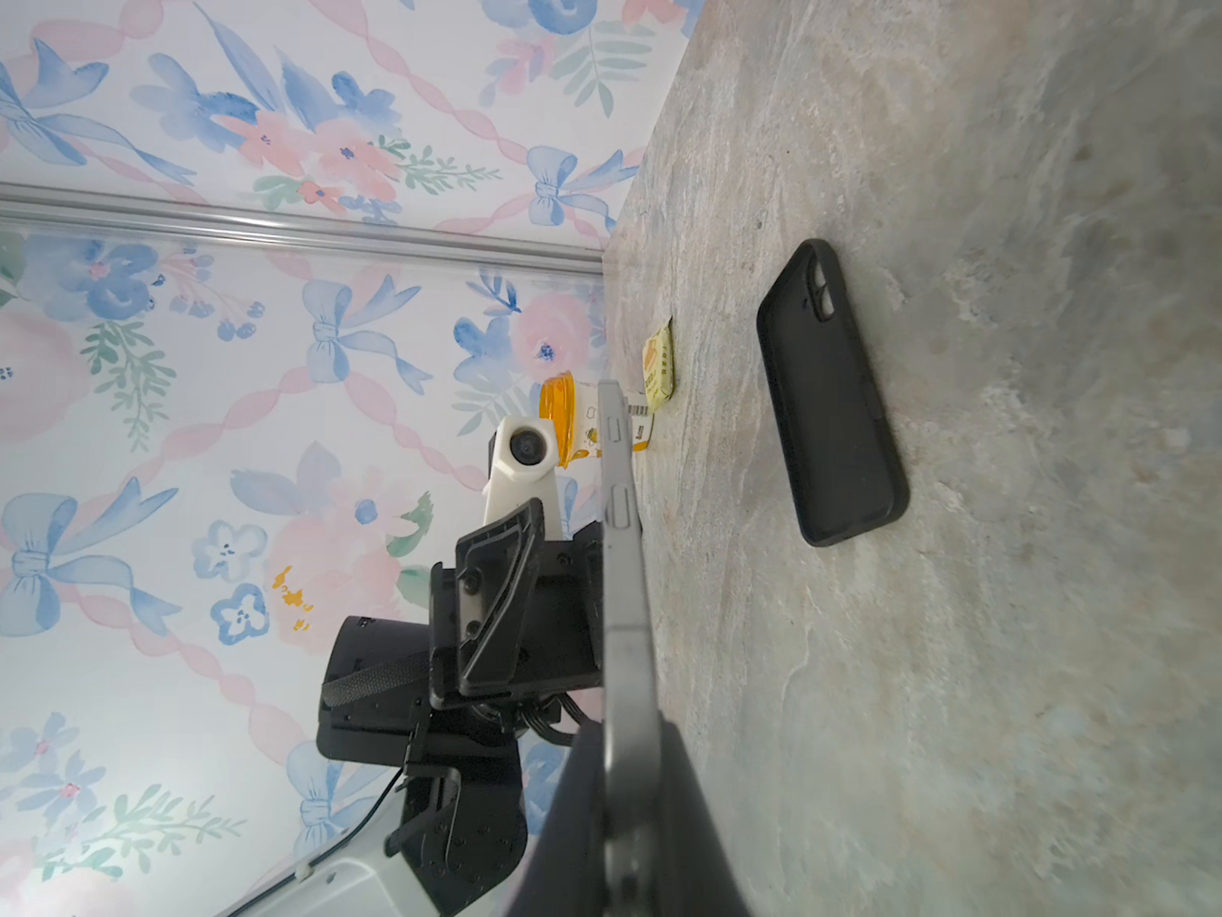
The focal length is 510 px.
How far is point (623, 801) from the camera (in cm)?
7.1
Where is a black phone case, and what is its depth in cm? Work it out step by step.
Position in the image: (847, 479)
Edge pixels: (781, 273), (862, 532)
Size in pixels = √((862 - 781)² + (532 - 273)²) = 271 px
True size ≈ 15.6 cm
Depth = focal length · true size / size in pixels = 510 · 15.6 / 271 = 29.4 cm
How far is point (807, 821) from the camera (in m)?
0.30
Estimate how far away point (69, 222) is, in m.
0.63
